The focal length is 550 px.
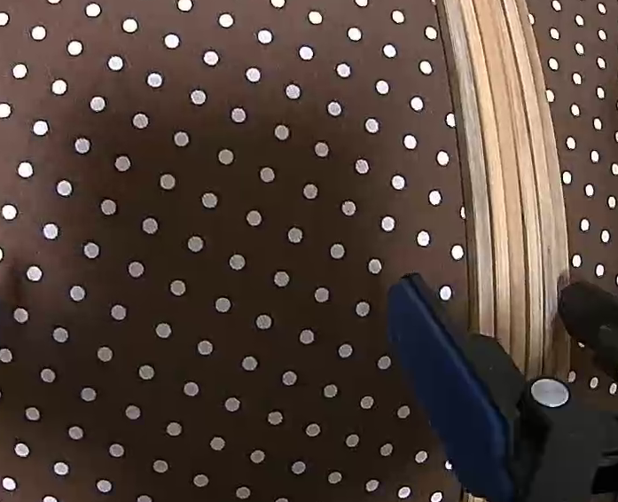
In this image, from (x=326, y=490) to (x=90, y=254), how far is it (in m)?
0.091

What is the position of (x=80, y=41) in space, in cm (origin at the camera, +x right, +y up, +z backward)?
(-6.0, 5.5, -12.7)

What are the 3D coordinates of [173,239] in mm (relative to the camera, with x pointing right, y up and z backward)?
(-34, 3, -134)

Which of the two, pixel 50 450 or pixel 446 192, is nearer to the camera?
pixel 50 450

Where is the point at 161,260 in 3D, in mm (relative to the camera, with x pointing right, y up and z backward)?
(-36, -3, -133)

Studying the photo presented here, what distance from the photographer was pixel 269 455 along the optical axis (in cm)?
14.0

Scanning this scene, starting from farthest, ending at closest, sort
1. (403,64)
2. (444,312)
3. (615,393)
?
(615,393), (403,64), (444,312)

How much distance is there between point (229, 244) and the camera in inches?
5.40

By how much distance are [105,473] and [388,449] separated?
0.076m

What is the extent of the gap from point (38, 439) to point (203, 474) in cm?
4.4

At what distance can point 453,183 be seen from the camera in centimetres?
15.3

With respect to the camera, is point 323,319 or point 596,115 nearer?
point 323,319

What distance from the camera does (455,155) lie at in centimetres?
15.3

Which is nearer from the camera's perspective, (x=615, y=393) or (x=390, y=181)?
(x=390, y=181)

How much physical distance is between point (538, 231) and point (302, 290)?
0.074 meters

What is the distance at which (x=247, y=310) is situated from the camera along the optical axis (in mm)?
138

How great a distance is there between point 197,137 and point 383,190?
0.170 ft

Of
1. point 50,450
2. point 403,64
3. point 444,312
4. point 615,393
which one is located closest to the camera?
point 444,312

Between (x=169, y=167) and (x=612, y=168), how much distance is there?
148 millimetres

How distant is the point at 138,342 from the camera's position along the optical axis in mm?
132

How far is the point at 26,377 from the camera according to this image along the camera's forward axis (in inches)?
4.91

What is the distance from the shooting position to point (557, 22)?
0.166m

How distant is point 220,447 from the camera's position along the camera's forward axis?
0.137 metres
